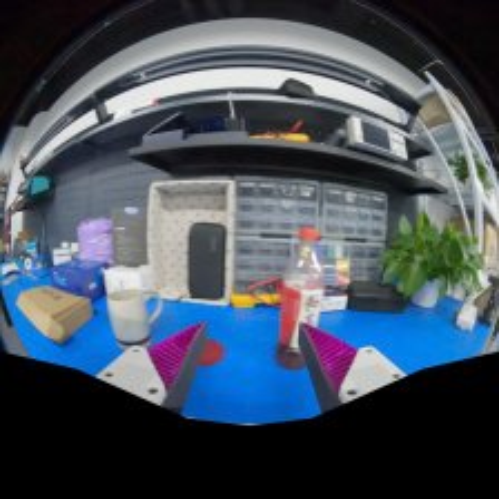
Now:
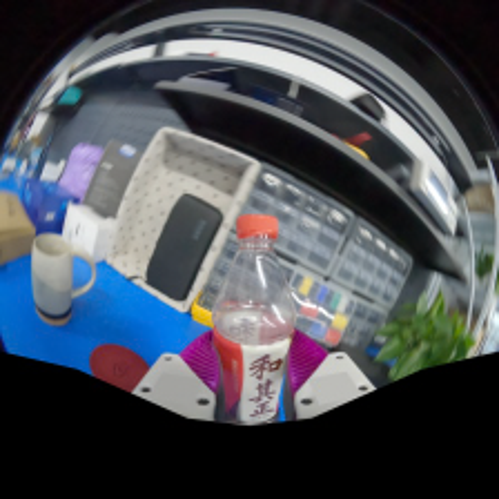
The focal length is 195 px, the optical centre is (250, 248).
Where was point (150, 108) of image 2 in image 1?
[123, 166]
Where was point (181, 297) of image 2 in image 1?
[220, 295]
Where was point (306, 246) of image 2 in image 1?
[292, 221]
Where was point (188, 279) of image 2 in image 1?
[219, 281]
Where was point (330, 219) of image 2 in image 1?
[302, 193]
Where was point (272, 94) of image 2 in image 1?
[218, 118]
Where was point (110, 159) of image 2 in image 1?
[120, 222]
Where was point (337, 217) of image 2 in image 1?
[306, 189]
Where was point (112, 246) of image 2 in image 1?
[154, 283]
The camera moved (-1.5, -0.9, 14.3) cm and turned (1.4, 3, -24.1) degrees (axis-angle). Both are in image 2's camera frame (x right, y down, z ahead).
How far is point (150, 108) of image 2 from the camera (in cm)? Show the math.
Match in image 1: (123, 166)
Lens distortion: too large to triangulate
Estimated depth ≈ 57.1 cm
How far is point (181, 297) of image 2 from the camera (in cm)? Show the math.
Match in image 1: (220, 295)
Lens distortion: too large to triangulate
Estimated depth ≈ 38.5 cm
